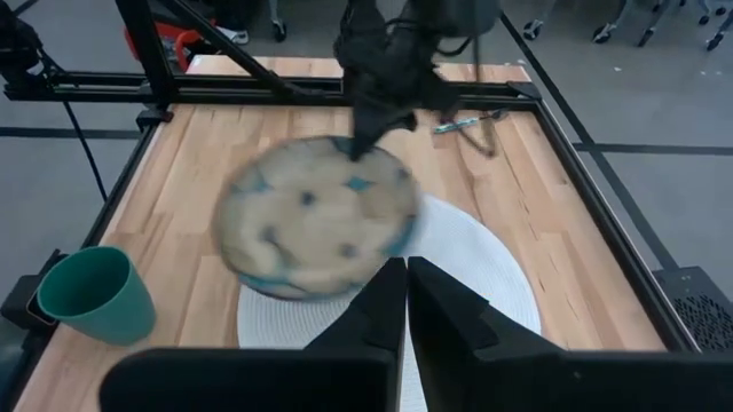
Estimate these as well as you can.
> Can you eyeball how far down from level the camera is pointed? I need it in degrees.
49°.
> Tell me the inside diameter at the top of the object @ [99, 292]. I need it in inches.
3in.
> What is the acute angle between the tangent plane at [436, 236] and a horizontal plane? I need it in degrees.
1°.
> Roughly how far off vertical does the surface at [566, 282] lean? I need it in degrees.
90°.
